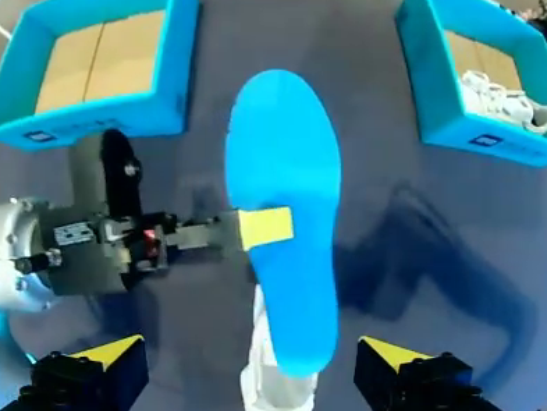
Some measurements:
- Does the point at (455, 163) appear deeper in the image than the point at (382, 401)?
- Yes
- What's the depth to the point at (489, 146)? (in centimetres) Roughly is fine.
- About 42 cm
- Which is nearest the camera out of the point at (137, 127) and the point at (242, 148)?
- The point at (242, 148)
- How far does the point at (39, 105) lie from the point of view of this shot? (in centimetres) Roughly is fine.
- About 46 cm
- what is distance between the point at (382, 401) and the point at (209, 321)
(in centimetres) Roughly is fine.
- About 39 cm
